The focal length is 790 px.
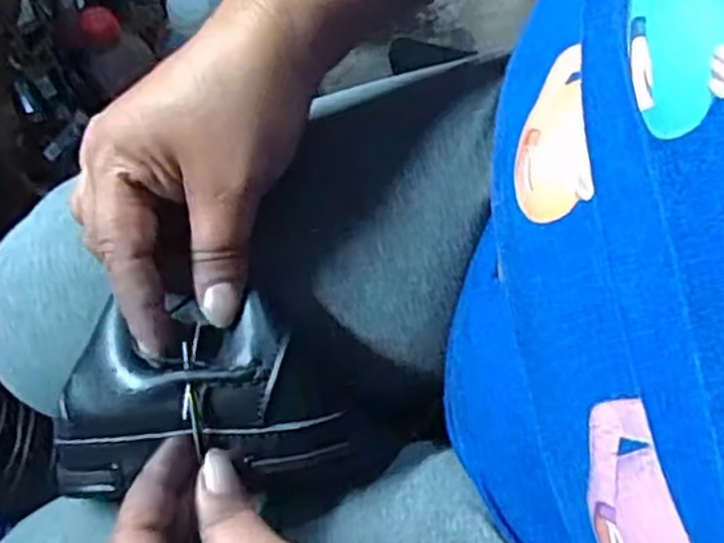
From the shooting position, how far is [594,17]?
0.205m

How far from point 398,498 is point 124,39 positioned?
1.761 ft

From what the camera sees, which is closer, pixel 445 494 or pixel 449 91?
pixel 445 494

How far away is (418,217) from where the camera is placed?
327mm

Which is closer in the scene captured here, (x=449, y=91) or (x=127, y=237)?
(x=127, y=237)

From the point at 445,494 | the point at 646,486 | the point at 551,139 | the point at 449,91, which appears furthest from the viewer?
the point at 449,91

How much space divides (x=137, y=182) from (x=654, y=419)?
0.621 ft

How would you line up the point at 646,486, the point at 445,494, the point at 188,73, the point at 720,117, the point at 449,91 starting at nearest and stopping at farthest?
the point at 720,117
the point at 646,486
the point at 188,73
the point at 445,494
the point at 449,91

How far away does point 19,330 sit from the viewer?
342 millimetres

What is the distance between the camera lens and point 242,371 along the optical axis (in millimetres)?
288

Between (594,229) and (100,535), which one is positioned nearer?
(594,229)

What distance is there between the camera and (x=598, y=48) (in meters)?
0.201

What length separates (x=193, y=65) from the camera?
0.281m

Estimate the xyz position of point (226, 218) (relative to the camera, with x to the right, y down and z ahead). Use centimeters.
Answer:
(-5.0, -1.9, 29.0)

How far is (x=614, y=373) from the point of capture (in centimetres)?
20.2

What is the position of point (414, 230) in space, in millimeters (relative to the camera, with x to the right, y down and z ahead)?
(22, -17, 327)

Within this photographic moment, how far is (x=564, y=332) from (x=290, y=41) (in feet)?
0.474

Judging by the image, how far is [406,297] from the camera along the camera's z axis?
33.1cm

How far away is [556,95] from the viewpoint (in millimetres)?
230

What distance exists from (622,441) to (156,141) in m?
0.183

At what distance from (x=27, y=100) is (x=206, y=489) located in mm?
597

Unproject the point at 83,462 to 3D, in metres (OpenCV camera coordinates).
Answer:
(-0.106, 0.073, 0.301)

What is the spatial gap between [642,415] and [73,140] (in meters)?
0.699
